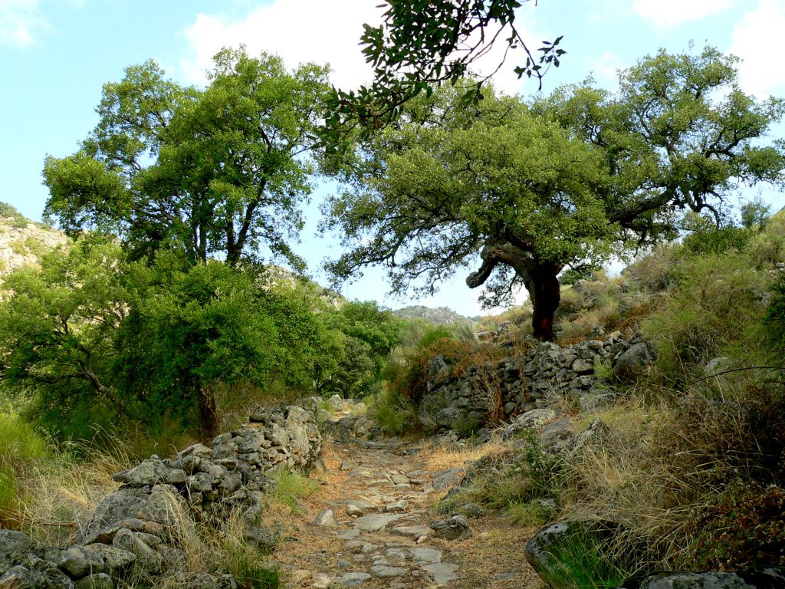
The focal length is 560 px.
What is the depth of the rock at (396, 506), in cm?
881.2
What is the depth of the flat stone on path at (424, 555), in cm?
620.7
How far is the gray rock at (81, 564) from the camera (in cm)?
407.4
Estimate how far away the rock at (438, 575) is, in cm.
563.3
